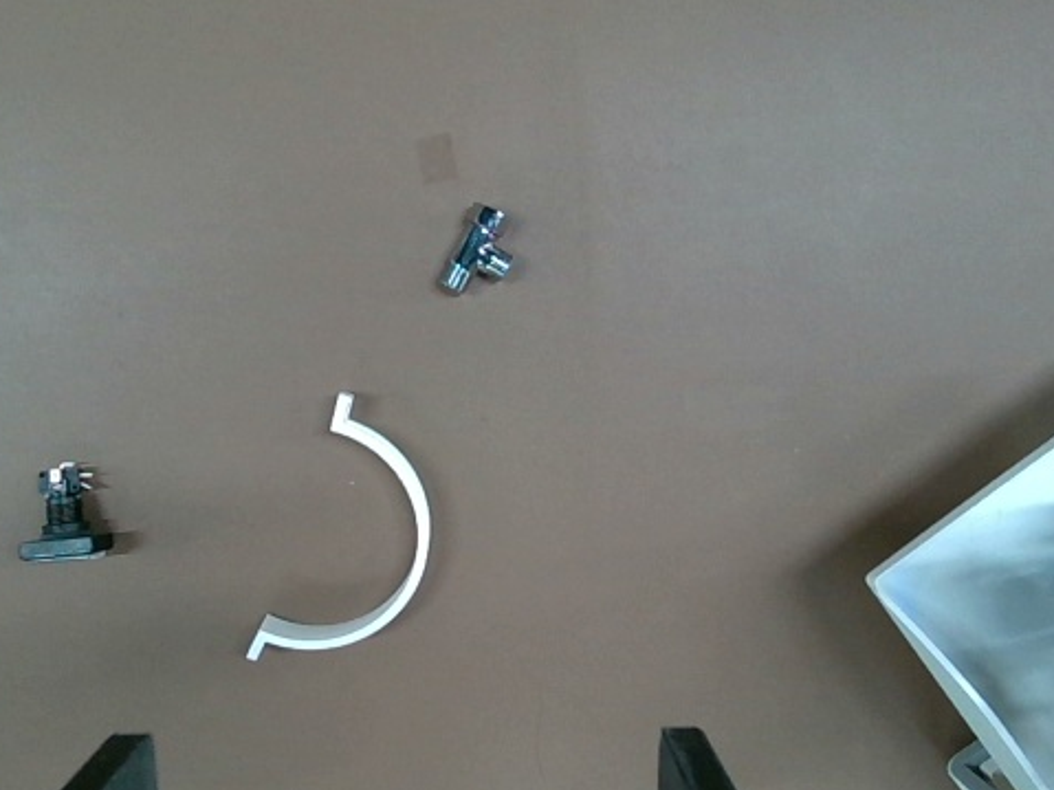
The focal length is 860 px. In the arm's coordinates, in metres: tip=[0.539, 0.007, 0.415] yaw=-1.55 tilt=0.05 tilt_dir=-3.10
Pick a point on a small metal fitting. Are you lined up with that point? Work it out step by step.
Small metal fitting: at (476, 254)
Spot straight below the gripper: (451, 435)
Error right in the picture ≈ 0.019 m
Error up in the picture ≈ 0.121 m
Picture right, in the arm's axes = (cos(yaw), sin(yaw)) = (cos(-1.55), sin(-1.55)) = (0.021, -1.000)
Picture up, in the arm's axes = (-sin(yaw), cos(yaw)) = (1.000, 0.021)
Move = error right × picture right + error up × picture up = 0.019 × (0.021, -1.000) + 0.121 × (1.000, 0.021) = (0.121, -0.016) m
Target = tip + move = (0.539, 0.007) + (0.121, -0.016) = (0.660, -0.009) m
Length of the move = √(0.121² + (-0.016)²) = 0.122 m
Lined up (within 0.02 m)? 0.122 ≥ 0.02, so no
